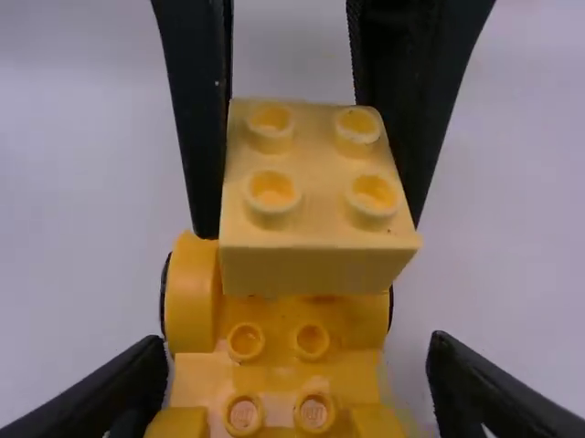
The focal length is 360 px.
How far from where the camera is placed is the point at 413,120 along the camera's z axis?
6.4 cm

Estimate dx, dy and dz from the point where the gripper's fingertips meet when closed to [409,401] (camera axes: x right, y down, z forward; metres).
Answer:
(0.032, 0.016, 0.006)

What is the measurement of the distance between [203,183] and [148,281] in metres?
0.072

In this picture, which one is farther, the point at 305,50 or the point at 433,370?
the point at 305,50

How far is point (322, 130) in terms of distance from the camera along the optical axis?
0.072 m

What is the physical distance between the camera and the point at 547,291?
128 millimetres

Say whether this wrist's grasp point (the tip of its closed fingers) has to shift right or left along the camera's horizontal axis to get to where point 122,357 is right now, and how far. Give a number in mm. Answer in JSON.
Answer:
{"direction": "left", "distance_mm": 38}

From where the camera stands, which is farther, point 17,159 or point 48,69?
point 48,69

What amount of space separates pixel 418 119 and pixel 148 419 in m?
0.087

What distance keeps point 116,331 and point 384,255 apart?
0.298 ft

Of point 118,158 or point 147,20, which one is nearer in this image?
point 118,158

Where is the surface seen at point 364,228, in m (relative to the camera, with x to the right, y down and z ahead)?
(0.012, 0.001, 0.060)

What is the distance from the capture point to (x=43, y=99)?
0.565 feet

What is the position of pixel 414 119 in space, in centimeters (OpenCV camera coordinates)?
(2.2, -1.9, 6.4)

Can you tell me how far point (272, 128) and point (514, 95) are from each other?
0.627 feet

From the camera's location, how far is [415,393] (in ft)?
0.337

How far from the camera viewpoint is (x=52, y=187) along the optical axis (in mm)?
142

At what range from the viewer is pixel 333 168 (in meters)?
0.067

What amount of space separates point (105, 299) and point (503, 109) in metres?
0.210

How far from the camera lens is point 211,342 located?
78mm

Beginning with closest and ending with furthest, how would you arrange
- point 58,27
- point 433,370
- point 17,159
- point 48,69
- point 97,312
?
point 433,370
point 97,312
point 17,159
point 48,69
point 58,27

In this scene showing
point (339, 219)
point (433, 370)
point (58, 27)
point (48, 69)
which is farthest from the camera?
point (58, 27)

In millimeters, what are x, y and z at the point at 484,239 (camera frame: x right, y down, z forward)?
(76, 6, 141)

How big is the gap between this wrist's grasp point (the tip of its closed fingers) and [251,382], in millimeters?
22

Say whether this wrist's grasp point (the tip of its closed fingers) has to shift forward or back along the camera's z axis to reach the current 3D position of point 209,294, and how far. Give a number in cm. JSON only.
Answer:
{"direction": "back", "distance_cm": 1.8}

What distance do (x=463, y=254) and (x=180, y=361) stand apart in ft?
0.356

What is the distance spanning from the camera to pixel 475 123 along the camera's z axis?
0.184 metres
